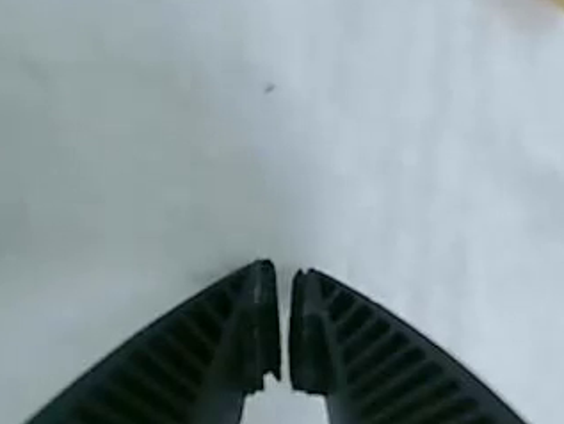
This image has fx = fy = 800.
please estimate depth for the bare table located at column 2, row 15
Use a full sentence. The camera is separated from the bare table located at column 2, row 15 by 4.4 in.
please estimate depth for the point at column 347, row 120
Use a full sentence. The camera is separated from the point at column 347, row 120 by 4.5 in.
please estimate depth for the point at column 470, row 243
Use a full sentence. The camera is separated from the point at column 470, row 243 by 4.8 in.
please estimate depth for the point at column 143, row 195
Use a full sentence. The camera is separated from the point at column 143, row 195 by 4.8 in.
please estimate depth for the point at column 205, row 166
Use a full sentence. The camera is separated from the point at column 205, row 166 by 4.7 in.
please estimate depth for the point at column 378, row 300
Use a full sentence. The camera is separated from the point at column 378, row 300 by 5.0 in.
